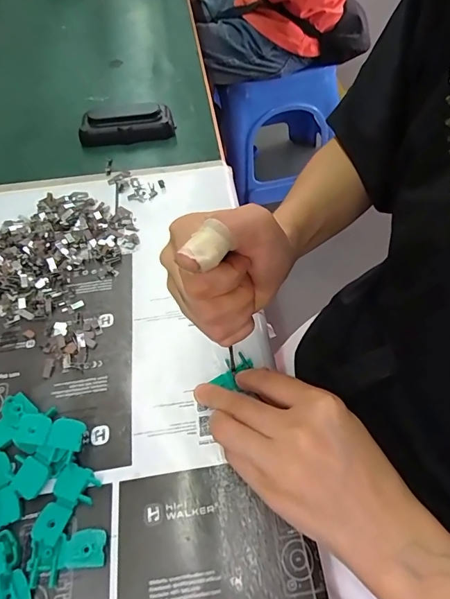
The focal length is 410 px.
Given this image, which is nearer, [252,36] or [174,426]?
[174,426]

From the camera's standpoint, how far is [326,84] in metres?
1.043

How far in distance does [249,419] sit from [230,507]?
0.062m

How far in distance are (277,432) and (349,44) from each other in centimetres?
101.2

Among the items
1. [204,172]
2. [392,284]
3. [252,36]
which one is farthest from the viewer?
[252,36]

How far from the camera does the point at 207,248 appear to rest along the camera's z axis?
0.194m

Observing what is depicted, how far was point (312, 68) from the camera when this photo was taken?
3.226 feet

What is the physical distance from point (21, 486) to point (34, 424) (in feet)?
0.117

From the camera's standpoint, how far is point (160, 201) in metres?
0.417

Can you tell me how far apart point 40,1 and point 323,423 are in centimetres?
90.4

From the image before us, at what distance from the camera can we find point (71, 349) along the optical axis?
0.323m

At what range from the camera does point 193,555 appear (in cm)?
25.1

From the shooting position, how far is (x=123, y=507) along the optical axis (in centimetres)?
26.7

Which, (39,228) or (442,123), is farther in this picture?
(39,228)

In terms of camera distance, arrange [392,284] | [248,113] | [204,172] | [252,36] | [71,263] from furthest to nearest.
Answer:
[248,113], [252,36], [204,172], [71,263], [392,284]

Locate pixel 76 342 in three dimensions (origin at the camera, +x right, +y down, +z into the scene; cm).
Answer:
(-11.6, 3.2, 32.6)

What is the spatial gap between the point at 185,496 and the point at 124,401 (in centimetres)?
7.6

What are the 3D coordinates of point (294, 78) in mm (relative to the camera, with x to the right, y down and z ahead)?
(176, -558, 989)

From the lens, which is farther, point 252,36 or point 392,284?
point 252,36

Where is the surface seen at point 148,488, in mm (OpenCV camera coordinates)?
(-48, 118, 271)

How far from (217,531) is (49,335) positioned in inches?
7.48

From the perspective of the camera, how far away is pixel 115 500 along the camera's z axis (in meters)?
0.269

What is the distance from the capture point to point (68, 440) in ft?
0.895
